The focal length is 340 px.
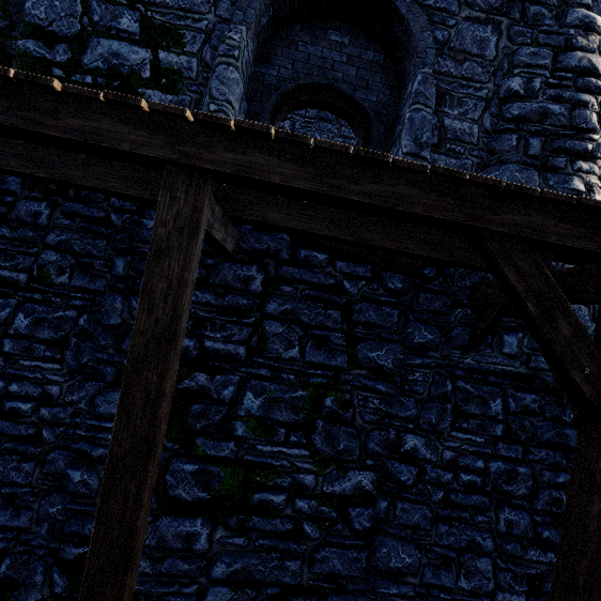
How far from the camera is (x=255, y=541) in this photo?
445cm

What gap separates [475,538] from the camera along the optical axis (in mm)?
4484

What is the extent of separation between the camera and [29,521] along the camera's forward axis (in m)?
4.33

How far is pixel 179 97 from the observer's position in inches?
221

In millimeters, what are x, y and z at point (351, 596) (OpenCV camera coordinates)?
(683, 3945, 4435)

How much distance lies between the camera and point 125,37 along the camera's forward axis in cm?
562

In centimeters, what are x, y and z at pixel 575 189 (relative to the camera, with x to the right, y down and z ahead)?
(451, -181, 544)

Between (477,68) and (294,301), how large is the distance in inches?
198

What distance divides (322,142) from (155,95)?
14.2 feet

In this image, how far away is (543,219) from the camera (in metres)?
2.75

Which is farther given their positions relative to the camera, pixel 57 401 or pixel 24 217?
pixel 24 217

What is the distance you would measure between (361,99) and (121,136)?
203 inches

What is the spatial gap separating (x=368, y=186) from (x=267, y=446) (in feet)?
12.0

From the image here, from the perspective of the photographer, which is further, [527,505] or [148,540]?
[527,505]

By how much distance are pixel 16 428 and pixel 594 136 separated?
961cm

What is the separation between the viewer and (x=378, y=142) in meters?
6.47

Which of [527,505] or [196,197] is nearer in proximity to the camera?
[196,197]

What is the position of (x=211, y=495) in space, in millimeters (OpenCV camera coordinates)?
(-1155, 2547, 4449)

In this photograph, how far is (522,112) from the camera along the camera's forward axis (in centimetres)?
553

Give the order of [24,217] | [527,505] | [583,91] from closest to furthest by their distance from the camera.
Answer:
1. [527,505]
2. [24,217]
3. [583,91]

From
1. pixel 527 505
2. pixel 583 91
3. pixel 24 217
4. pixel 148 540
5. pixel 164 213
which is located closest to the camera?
pixel 164 213

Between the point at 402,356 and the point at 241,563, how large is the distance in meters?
3.52

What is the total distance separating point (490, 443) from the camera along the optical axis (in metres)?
4.83
